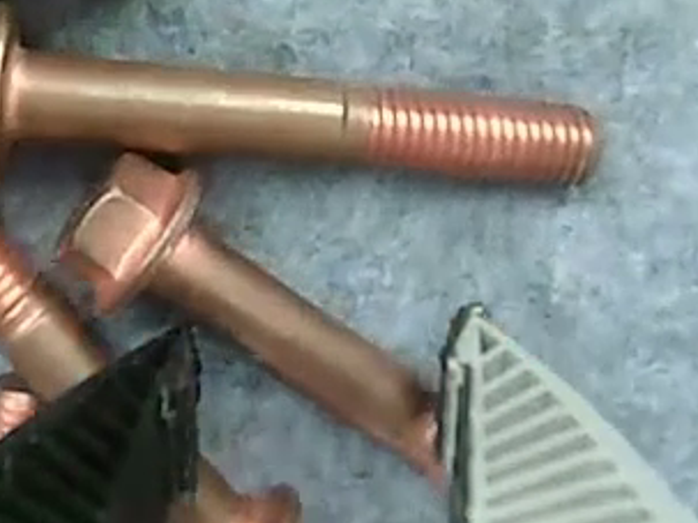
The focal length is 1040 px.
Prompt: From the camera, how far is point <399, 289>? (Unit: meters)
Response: 0.128

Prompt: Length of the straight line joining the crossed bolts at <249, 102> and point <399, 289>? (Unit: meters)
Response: 0.031

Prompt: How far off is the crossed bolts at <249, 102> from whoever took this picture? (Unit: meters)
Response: 0.112

